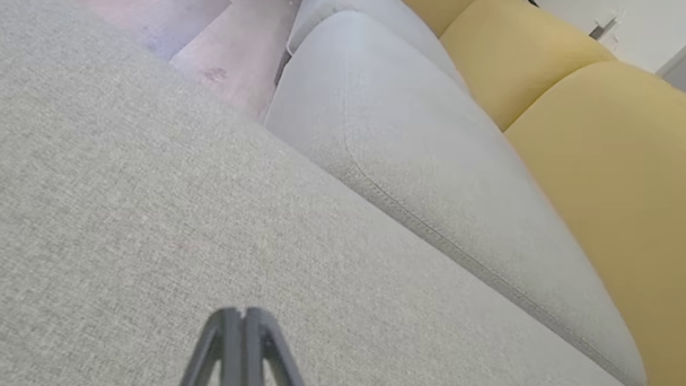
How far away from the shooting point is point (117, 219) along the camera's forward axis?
0.20 metres

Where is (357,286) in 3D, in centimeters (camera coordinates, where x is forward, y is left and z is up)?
(28.8, -0.7, -4.8)

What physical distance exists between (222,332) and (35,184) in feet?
0.44

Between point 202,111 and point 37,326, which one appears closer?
point 37,326

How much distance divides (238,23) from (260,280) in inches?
79.13

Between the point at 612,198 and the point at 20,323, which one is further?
the point at 612,198

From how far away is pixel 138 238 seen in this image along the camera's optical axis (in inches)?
7.90

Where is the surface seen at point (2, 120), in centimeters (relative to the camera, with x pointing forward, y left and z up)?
(20.0, 13.1, 3.0)

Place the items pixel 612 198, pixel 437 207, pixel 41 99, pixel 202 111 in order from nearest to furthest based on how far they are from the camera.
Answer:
pixel 41 99 → pixel 202 111 → pixel 437 207 → pixel 612 198

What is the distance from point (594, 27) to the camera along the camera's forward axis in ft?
7.93

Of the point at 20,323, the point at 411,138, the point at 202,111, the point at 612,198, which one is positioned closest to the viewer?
the point at 20,323

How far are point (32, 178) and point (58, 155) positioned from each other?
22 mm

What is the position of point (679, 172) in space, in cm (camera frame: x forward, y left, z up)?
(108.8, -58.0, 3.0)

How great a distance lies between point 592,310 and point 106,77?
678 mm

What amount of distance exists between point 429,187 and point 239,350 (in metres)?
0.60

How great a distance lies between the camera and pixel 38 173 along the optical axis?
7.51 inches

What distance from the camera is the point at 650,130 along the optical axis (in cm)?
123.8

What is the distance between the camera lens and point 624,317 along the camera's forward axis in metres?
0.94

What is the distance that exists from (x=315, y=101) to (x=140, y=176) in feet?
2.10

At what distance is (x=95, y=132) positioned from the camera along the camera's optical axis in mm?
236

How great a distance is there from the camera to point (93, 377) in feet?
0.47

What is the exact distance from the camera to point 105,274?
0.17 meters

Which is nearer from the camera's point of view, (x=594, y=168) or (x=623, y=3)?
(x=594, y=168)
